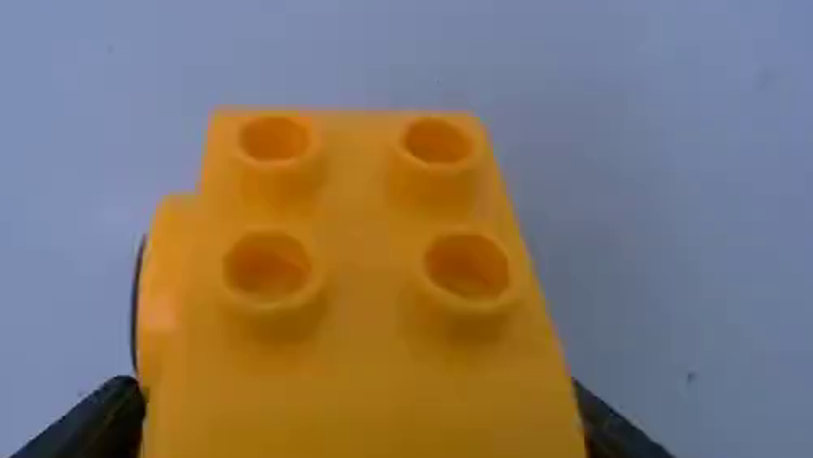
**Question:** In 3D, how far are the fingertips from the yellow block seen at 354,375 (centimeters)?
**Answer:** roughly 3.2 centimeters

